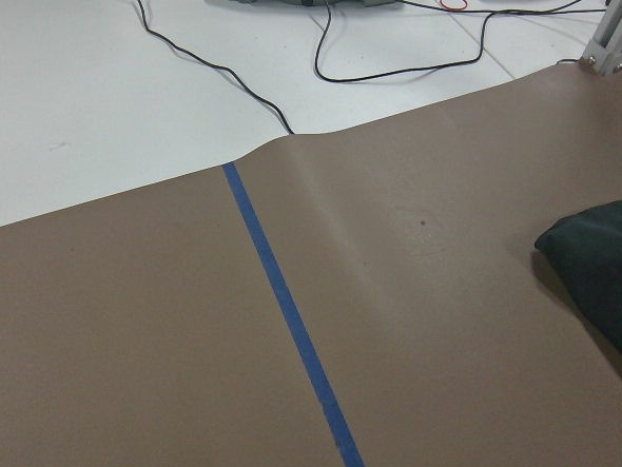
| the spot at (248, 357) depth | 31.3 centimeters |
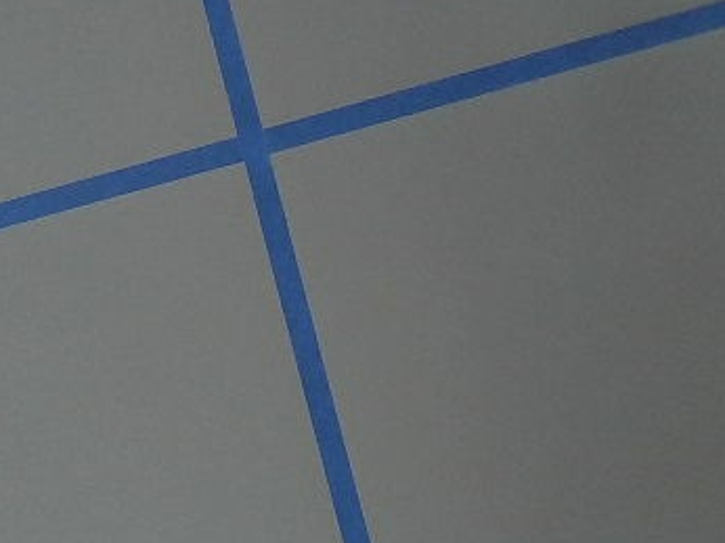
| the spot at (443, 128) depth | 37.8 centimeters |
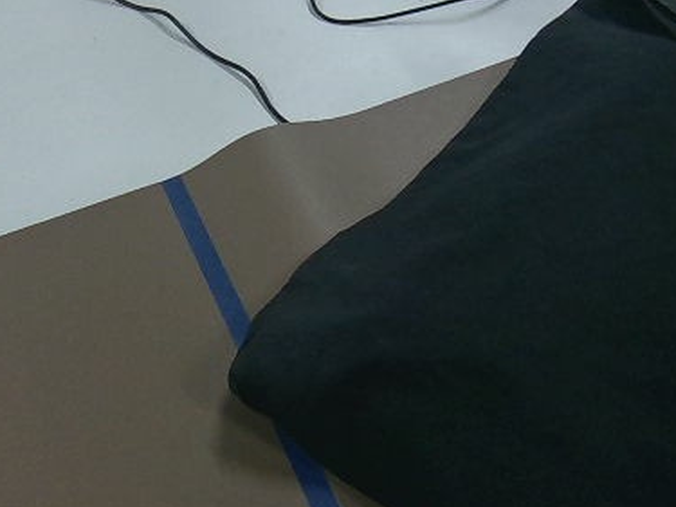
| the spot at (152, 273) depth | 38.0 centimeters |
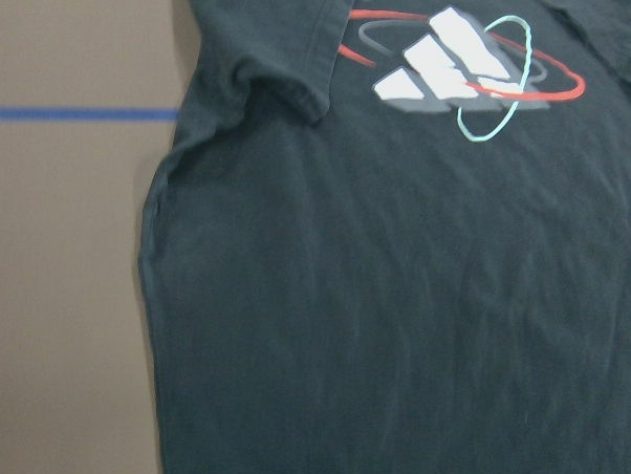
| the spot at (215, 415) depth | 27.4 centimeters |
